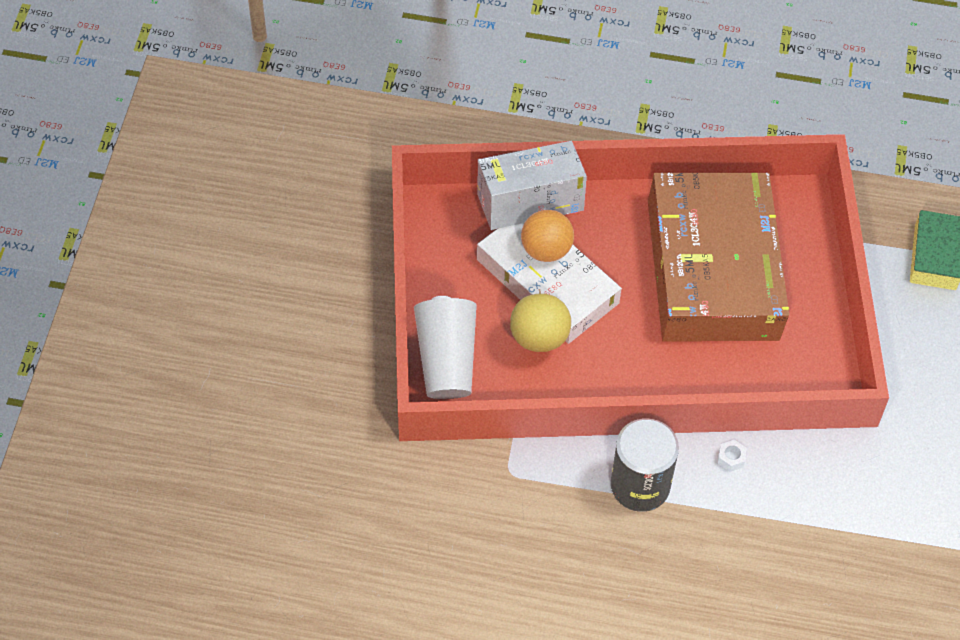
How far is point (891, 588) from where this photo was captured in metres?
2.420

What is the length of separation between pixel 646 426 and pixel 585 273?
276mm

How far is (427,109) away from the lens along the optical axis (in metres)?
2.783

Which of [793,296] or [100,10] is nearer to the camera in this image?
[793,296]

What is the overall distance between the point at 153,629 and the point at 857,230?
1.016 m

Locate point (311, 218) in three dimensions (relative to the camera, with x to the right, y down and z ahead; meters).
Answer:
(-0.224, -0.135, 2.686)

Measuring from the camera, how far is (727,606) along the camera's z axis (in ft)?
7.890

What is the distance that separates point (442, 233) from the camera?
267.2 centimetres

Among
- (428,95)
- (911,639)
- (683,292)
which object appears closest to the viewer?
(911,639)

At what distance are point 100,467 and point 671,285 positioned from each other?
2.449 feet

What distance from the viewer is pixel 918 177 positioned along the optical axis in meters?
3.770

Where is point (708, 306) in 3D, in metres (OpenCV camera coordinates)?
(0.287, -0.017, 2.539)

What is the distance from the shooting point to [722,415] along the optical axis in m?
2.490

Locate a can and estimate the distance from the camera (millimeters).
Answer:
(644, 464), 2378 millimeters

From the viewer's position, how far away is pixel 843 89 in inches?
152.56

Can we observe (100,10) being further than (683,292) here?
Yes

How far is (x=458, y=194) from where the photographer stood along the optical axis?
8.876 feet

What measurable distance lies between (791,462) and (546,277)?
15.33 inches
